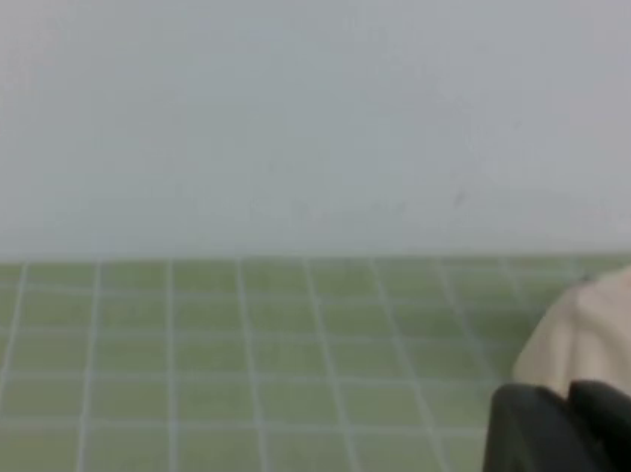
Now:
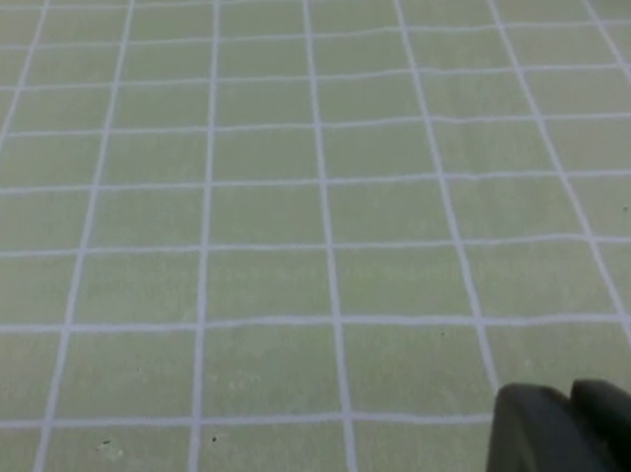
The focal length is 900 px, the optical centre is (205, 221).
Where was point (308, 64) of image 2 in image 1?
[168, 412]
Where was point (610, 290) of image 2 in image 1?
out of view
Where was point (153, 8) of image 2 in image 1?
[33, 336]
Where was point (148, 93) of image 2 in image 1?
[22, 437]
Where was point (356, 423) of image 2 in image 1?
out of view
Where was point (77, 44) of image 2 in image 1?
out of view
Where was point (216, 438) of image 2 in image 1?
out of view
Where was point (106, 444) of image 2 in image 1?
out of view
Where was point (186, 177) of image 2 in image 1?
out of view
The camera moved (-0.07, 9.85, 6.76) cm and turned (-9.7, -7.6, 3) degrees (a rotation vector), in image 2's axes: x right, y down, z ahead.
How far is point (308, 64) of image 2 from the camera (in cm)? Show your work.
Match in image 1: (168, 412)
Lens distortion: small
Corrected for the turn = (168, 412) rotated by (9.7, 7.6, -3) degrees = (293, 256)
Parallax in y = 256 − 64 = 192 px
Pixels from centre = 256 − 221 = 35 px
Depth = (focal length × move down − pixels from centre × move ahead) / parallax = (900 × 9.85 − 35 × 6.76) / 192 = (8865 − 236.6) / 192 = 8628.4 / 192 = 44.9 cm
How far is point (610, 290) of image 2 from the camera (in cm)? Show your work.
Match in image 1: out of view, so can't triangulate
Depth ≈ 32.5 cm
